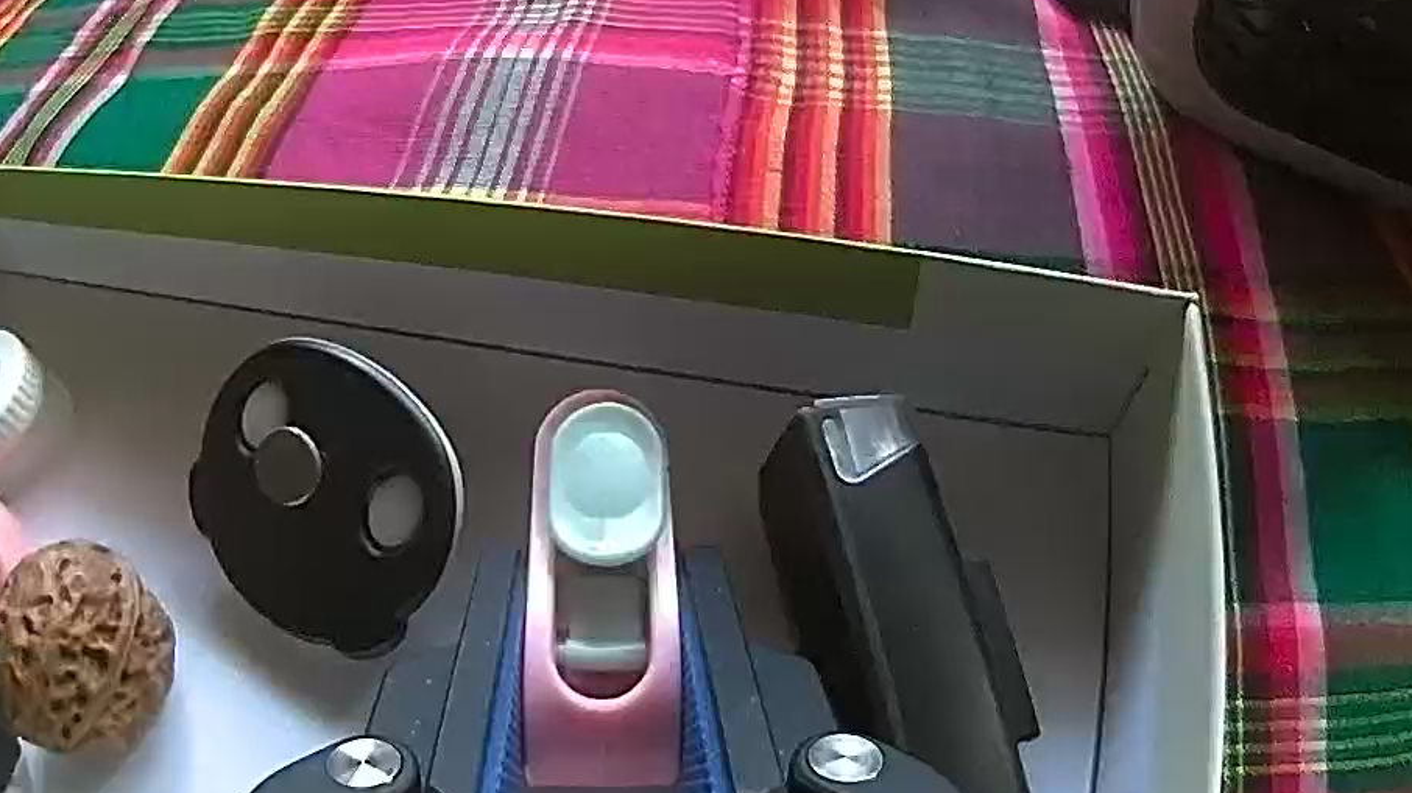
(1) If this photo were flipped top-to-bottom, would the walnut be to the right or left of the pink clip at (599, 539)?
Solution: left
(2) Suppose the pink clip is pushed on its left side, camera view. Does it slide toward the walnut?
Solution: no
